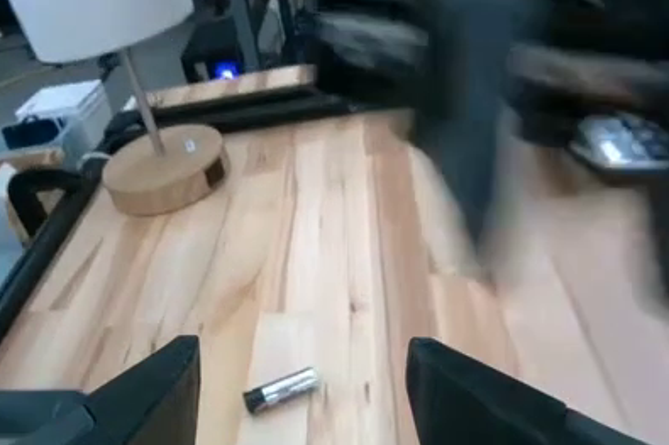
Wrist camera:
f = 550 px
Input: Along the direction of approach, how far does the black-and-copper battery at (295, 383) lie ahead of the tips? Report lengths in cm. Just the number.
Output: 21.7
